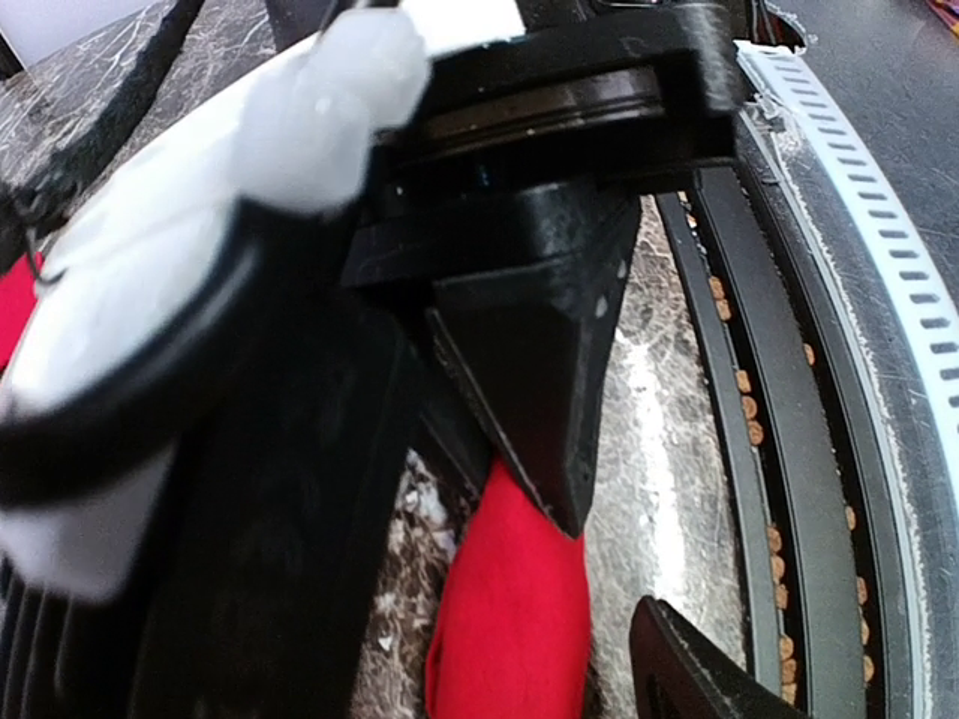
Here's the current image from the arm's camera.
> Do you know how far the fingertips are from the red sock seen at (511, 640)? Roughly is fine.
1 centimeter
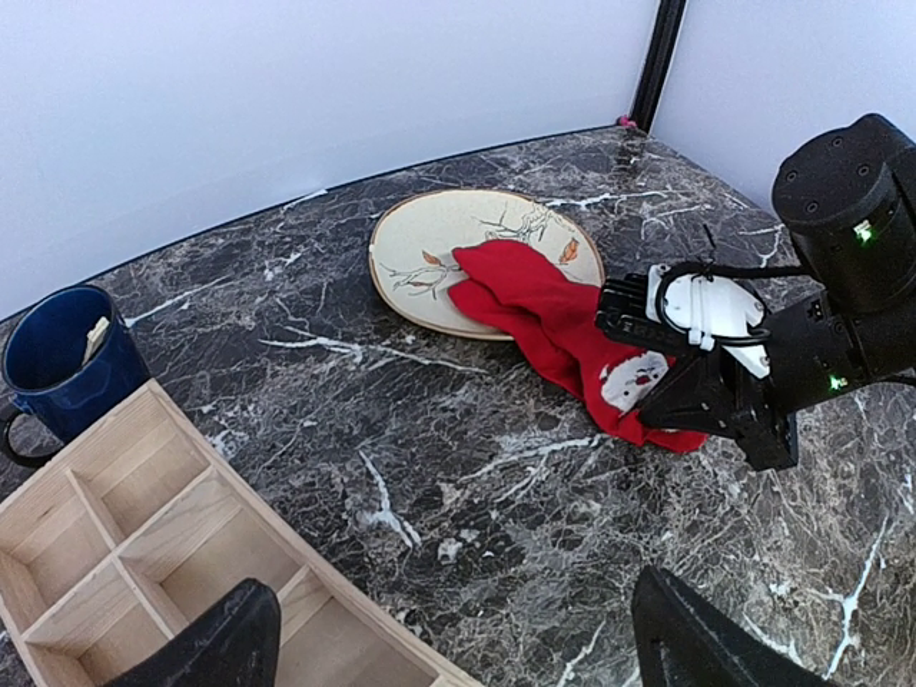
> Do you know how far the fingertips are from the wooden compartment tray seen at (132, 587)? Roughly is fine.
18 centimeters
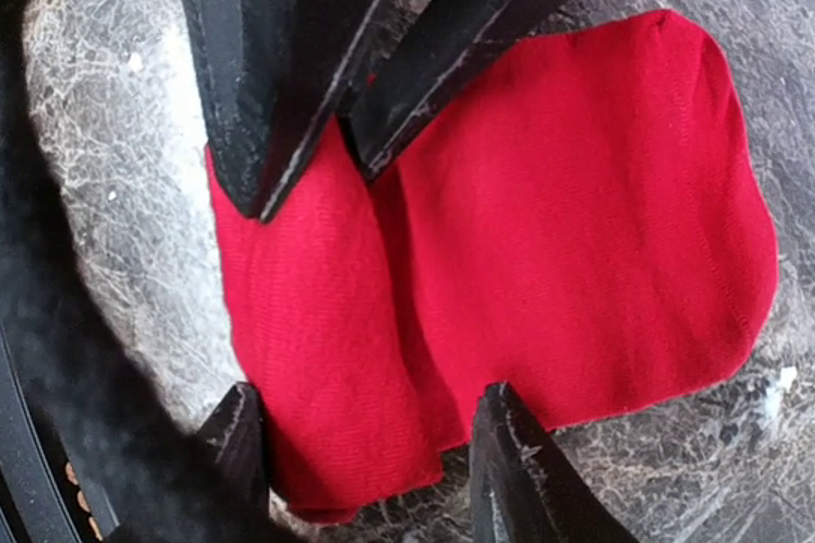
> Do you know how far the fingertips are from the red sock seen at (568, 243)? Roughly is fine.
5 centimeters
